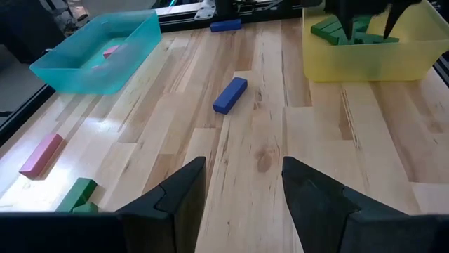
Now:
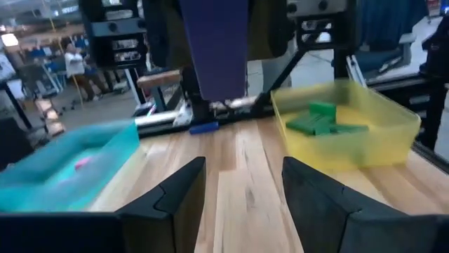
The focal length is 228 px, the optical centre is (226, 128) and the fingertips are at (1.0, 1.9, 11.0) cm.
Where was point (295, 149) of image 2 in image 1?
[311, 58]
